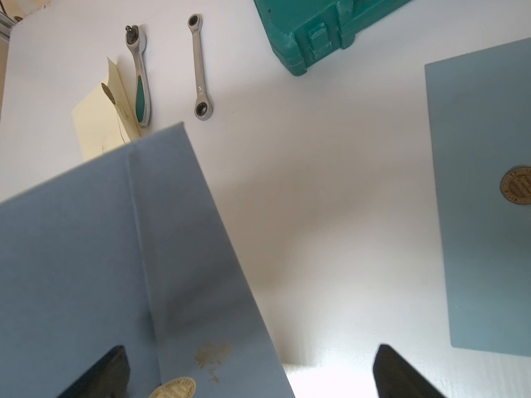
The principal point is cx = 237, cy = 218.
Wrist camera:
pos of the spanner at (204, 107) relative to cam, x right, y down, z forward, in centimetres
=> (-5.5, -12.6, 33.1)
